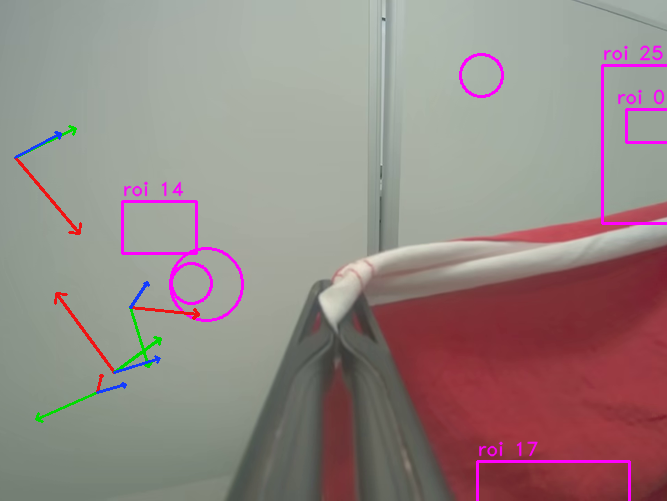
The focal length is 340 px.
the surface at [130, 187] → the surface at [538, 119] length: 34.2 inches
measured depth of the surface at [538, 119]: 30.9 inches
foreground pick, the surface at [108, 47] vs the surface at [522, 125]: the surface at [108, 47]
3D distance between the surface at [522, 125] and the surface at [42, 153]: 36.5 inches
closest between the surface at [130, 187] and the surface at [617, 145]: the surface at [130, 187]
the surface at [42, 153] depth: 19.5 inches
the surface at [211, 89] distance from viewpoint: 22.3 inches
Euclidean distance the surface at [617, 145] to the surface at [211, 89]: 39.6 inches
